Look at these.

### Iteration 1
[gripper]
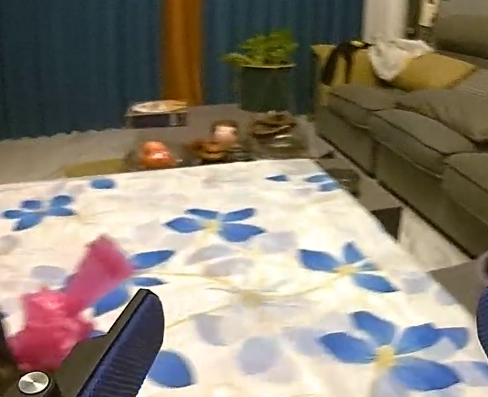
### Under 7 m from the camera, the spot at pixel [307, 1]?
yep

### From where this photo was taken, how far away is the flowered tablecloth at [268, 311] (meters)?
about 0.347 m

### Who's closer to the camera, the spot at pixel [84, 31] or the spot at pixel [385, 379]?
the spot at pixel [385, 379]


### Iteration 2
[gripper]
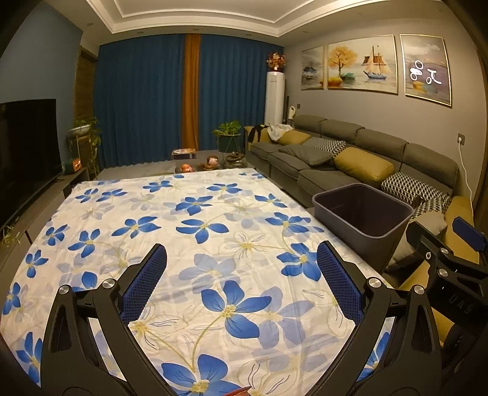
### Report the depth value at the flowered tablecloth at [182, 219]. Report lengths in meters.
about 0.425 m

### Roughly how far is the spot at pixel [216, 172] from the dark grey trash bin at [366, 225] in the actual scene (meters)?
about 0.588 m

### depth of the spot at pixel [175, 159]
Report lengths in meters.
about 1.783 m

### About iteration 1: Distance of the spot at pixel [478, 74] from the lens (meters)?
about 2.033 m

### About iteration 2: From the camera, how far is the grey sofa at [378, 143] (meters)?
about 1.501 m

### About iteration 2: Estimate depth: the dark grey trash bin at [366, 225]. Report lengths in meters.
about 0.498 m

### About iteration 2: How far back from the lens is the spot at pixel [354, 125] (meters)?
about 1.868 m

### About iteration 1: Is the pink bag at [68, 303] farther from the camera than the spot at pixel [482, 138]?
nope

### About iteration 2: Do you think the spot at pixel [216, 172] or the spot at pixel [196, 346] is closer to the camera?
the spot at pixel [196, 346]

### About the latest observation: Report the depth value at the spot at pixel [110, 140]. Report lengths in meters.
about 2.617 m

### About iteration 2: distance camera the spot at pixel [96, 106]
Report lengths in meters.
about 2.253 m

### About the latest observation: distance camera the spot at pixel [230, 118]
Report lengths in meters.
about 3.289 m

